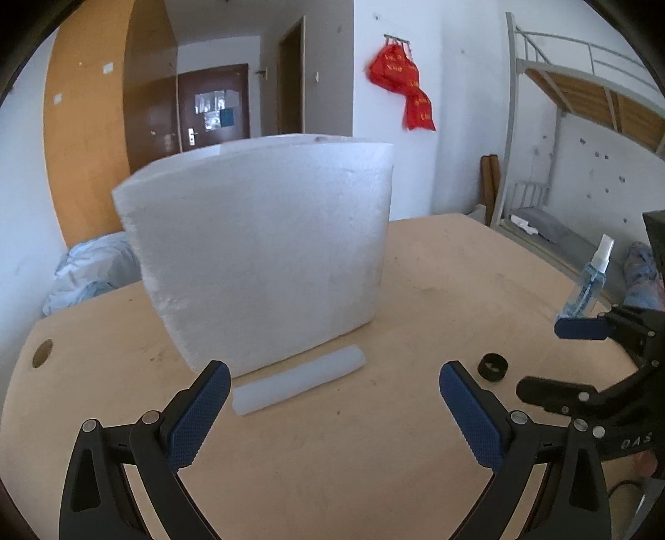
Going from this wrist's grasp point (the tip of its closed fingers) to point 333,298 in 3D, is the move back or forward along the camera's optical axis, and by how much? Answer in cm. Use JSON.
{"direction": "forward", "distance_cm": 5.9}

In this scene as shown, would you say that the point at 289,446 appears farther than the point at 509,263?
No

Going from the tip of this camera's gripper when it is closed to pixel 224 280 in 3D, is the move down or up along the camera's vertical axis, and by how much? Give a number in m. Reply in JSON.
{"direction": "up", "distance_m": 0.040}

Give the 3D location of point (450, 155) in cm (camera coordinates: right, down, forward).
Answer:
(89.7, -102.4, 162.3)

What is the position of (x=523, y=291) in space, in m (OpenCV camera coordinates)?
(0.260, 0.003, 0.281)

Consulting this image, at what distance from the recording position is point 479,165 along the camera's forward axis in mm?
1804

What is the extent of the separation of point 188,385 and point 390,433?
160 mm

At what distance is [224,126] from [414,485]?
3944mm

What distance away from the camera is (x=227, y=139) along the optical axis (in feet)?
9.66

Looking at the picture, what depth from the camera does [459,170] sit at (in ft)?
5.72

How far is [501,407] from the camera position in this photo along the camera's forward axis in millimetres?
67

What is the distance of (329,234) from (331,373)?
10.5 cm

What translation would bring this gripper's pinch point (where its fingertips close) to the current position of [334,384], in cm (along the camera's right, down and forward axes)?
(0.1, 3.7, 5.4)

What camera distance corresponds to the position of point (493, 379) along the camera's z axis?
175 mm

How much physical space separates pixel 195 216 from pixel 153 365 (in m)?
0.17

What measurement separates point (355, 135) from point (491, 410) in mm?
1523

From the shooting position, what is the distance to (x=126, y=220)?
0.09 m

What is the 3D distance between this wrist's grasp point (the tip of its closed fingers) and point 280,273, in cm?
5.9

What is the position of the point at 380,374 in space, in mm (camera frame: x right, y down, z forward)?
(37, 67, 192)

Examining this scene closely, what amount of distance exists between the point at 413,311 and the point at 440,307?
33 millimetres

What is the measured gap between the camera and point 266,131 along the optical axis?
110.46 inches

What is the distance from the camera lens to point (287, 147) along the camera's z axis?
0.374ft

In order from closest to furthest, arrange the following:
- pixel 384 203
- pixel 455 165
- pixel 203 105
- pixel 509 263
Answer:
pixel 384 203, pixel 509 263, pixel 455 165, pixel 203 105

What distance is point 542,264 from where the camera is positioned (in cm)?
34.4

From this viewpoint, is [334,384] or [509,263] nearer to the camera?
[334,384]

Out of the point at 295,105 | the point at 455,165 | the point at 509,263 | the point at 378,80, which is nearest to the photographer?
the point at 509,263
